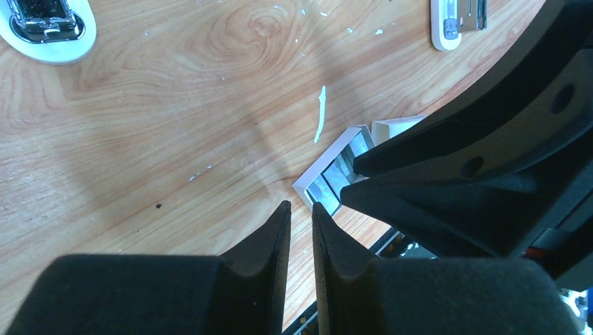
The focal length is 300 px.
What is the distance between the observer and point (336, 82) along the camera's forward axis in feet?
0.601

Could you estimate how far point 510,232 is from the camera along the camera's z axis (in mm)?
114

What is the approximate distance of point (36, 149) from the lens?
0.359ft

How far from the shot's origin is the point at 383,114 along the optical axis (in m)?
0.211

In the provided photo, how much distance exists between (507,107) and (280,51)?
0.354 ft

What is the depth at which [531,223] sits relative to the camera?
3.94 inches

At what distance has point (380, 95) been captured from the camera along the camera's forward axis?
20.6 centimetres

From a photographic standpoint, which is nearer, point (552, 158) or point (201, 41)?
point (552, 158)

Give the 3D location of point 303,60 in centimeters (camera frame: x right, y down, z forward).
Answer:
(0.1, -6.1, 16.8)

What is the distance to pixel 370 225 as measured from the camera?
0.223 m

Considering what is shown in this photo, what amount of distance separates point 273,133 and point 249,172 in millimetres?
25

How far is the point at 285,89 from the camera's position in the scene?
0.164m

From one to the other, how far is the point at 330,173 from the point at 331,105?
0.042 meters

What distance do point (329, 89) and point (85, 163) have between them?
0.420ft

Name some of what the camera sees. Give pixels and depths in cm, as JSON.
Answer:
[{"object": "stapler", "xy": [45, 24], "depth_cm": 9.9}, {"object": "open white box", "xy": [322, 162], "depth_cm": 17.9}, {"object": "staples", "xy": [334, 183], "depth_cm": 17.7}]

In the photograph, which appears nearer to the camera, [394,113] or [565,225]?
[565,225]

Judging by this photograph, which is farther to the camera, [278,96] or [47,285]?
[278,96]

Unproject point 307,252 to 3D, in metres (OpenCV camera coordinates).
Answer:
(0.003, 0.052, 0.192)
